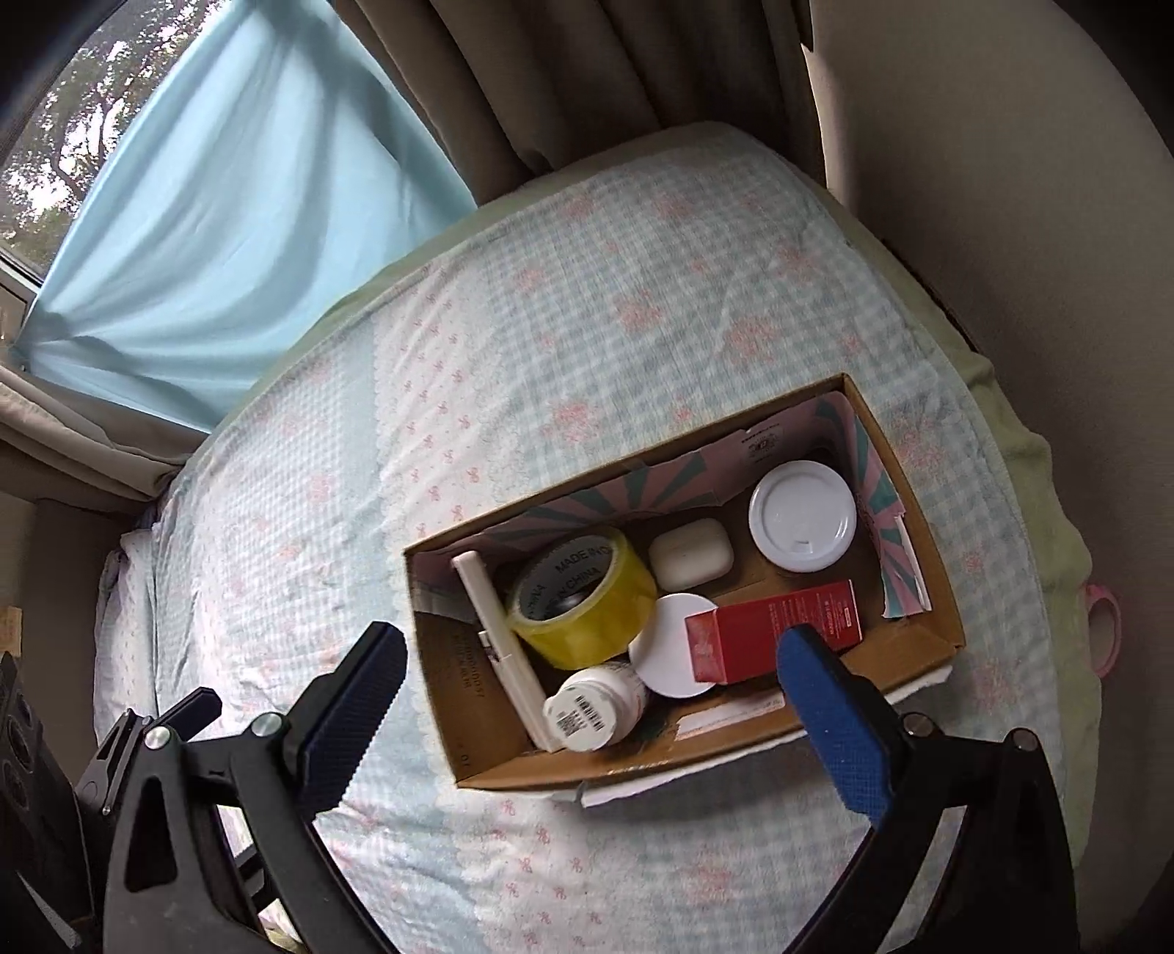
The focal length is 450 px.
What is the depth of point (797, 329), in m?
0.337
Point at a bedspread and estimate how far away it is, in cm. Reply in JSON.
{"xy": [687, 286], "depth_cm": 38.6}
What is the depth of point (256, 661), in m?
0.488
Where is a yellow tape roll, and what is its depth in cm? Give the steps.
Position in the image: (572, 637)
Endpoints: (526, 641), (641, 563)
Size in pixels = √((641 − 526)² + (641 − 563)²) = 139 px
Physical size ≈ 8.8 cm
Depth = focal length × physical size ÷ size in pixels = 450 × 8.8 ÷ 139 = 28.5 cm
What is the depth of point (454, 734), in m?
0.266
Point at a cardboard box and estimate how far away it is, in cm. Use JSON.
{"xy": [491, 753], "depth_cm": 28.3}
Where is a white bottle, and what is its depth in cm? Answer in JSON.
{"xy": [596, 707], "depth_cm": 21.9}
